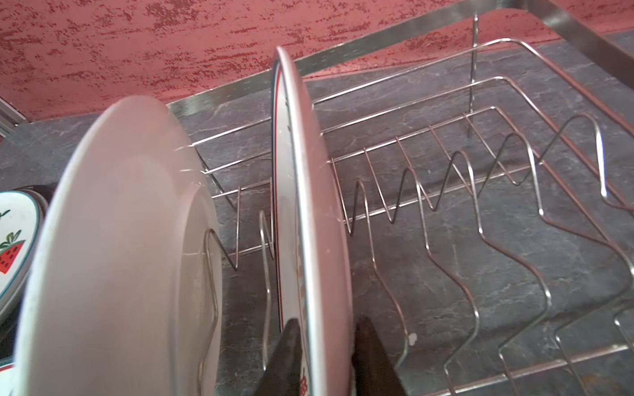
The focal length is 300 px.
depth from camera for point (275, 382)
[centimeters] 7.4 cm
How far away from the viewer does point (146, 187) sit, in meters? 0.114 m
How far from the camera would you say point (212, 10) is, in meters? 0.352 m
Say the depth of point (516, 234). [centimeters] 22.0 cm
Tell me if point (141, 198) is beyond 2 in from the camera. yes
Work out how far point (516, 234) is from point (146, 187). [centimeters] 23.6 cm
